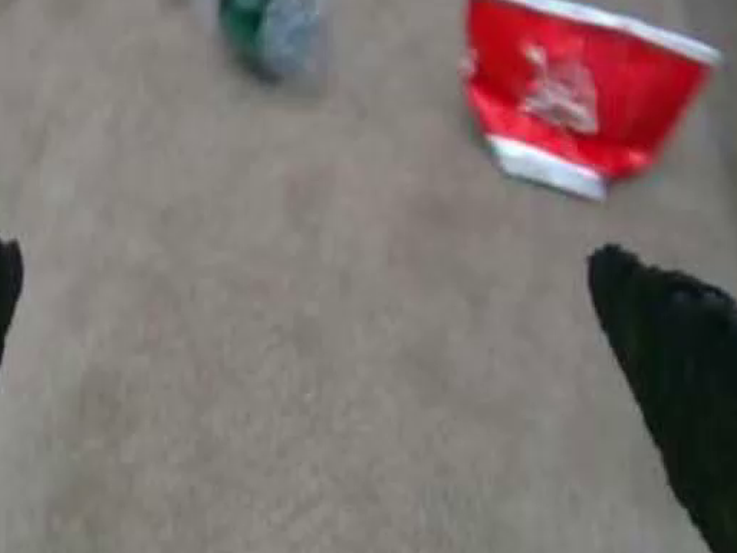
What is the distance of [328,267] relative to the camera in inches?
18.16

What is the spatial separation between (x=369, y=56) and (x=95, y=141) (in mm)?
234

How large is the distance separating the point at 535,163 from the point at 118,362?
1.018ft

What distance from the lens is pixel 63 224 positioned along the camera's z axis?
1.489 feet

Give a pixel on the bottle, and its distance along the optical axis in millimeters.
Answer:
(255, 13), 526 millimeters

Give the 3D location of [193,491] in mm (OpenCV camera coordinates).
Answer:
(-93, 86, 363)

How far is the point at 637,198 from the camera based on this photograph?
53.5 cm

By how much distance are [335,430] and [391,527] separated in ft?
0.171

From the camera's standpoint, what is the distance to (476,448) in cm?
40.2

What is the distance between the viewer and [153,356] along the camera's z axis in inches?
15.94

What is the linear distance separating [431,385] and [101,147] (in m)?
0.275

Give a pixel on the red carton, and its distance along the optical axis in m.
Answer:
(581, 85), 0.514 m

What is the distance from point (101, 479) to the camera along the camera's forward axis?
0.359 m

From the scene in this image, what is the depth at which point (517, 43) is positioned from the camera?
51.0 cm

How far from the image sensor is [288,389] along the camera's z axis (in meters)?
0.406

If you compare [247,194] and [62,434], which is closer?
[62,434]

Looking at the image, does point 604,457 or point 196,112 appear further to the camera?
point 196,112

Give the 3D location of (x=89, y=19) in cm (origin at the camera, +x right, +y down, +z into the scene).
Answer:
(-24.6, -17.1, 58.6)

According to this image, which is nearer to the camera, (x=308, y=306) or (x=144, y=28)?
(x=308, y=306)
